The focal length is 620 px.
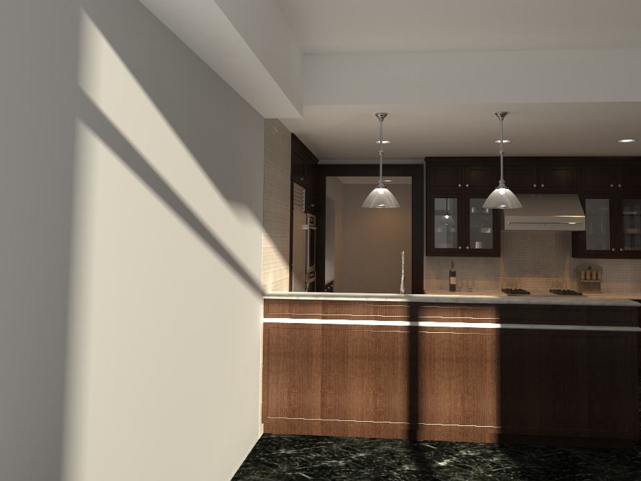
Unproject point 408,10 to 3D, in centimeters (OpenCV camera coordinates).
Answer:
(56, -147, 387)

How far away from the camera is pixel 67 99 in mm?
1961

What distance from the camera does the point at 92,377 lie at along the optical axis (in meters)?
2.20

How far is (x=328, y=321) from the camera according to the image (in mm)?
4909

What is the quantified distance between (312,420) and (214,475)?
1340 millimetres

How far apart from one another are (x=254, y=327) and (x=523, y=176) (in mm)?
4485

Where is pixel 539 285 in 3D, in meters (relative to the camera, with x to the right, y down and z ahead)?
(2.78, 0.58, 7.93)

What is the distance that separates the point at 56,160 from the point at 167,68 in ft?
3.43

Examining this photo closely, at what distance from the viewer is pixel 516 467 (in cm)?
434

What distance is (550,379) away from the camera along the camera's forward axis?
4.74 meters

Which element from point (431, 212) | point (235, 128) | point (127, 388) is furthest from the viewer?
point (431, 212)

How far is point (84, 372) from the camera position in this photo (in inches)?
84.5

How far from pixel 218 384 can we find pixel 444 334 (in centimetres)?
189

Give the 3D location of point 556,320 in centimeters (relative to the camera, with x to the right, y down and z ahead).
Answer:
(177, 60, 472)

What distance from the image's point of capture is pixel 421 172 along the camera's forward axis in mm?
8095

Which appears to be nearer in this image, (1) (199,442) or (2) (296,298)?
(1) (199,442)

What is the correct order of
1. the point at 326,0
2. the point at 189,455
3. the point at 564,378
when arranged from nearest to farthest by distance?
the point at 189,455 → the point at 326,0 → the point at 564,378

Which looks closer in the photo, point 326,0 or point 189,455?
point 189,455

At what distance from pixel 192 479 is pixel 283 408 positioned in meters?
1.69

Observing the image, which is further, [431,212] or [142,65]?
[431,212]

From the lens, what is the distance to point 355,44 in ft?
15.0

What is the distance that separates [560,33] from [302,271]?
3782mm

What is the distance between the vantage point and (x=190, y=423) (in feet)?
10.7
